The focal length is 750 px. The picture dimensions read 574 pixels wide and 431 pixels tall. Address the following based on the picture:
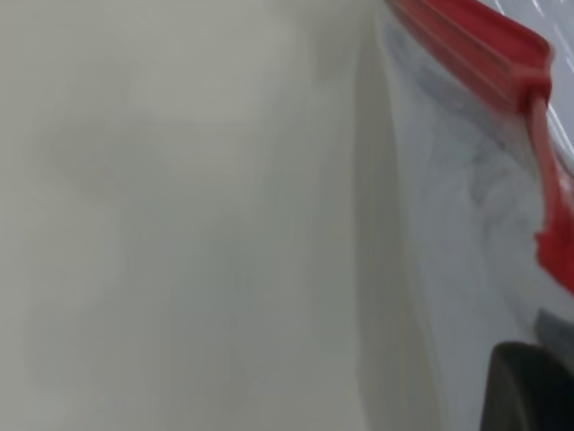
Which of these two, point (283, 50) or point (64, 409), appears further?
point (283, 50)

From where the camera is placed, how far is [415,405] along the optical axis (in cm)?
26.7

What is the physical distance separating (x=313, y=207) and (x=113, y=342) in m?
0.095

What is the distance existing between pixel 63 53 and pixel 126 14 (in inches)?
1.40

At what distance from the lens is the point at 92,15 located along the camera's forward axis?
0.360 m

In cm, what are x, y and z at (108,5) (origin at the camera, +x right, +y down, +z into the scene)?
(-8.6, -10.1, 36.2)

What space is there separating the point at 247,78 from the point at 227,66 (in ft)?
0.040

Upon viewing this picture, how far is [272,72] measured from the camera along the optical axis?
1.109 ft

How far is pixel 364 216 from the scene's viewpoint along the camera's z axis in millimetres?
302

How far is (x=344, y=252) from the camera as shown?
0.294 meters

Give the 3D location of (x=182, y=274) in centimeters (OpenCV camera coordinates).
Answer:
(-4.1, 2.4, 29.6)

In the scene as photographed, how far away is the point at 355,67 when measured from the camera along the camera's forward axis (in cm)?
33.6

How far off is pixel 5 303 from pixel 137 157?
81 mm

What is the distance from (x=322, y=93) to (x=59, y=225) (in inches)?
4.97

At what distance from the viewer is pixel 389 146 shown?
316 millimetres

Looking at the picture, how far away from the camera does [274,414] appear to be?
0.877ft

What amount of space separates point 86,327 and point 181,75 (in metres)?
0.123

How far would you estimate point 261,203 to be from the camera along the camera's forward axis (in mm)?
308

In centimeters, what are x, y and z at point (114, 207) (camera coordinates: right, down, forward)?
(-7.2, -0.3, 31.2)
